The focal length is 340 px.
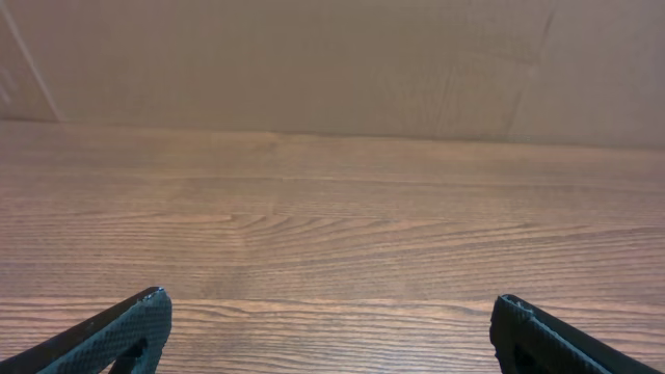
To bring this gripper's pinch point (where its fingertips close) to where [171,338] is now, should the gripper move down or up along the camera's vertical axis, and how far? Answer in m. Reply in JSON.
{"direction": "down", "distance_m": 0.082}

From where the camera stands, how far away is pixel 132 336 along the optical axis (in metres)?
0.078

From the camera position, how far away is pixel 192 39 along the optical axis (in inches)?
20.18

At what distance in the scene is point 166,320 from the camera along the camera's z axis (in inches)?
3.71

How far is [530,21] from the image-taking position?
528 mm

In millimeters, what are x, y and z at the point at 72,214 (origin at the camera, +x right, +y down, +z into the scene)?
(-293, 30, 375)

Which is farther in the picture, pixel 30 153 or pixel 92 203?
pixel 30 153

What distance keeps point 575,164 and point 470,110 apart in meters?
0.201

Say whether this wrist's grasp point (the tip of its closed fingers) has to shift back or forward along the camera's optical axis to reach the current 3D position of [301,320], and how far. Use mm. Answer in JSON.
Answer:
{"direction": "forward", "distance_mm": 184}

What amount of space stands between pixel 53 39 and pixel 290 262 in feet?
1.673

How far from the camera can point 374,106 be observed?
591mm

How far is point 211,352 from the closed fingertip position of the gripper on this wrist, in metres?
0.200

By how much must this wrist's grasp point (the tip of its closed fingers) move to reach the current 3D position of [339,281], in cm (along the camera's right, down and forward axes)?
(0.6, 5.4, 22.4)

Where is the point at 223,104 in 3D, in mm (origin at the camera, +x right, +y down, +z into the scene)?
(-187, -142, 574)

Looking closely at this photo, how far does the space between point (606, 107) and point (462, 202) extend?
40.8 cm

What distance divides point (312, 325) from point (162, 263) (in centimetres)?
15.9

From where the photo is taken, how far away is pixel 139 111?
0.575 metres

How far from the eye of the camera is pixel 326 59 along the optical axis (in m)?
0.540

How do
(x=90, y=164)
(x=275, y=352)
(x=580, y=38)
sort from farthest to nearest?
(x=580, y=38) → (x=90, y=164) → (x=275, y=352)

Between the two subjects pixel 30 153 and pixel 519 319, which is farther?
pixel 30 153

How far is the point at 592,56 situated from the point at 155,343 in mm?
731

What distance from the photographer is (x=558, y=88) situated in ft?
1.957

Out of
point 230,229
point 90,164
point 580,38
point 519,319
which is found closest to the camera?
point 519,319

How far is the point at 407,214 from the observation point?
42.0 cm

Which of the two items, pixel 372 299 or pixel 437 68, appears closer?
pixel 372 299

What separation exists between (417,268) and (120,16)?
1.763 ft

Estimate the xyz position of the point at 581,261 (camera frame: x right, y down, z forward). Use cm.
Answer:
(27.2, 8.1, 36.7)
